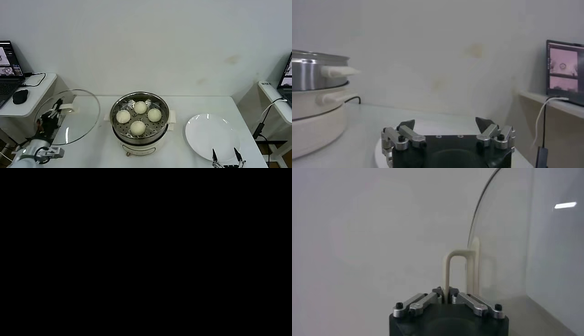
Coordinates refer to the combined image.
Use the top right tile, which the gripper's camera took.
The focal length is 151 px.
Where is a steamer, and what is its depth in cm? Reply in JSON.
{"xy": [315, 98], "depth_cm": 31.3}
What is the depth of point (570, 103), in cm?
54.1
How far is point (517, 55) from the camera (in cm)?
73.3
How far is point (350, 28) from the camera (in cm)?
66.9
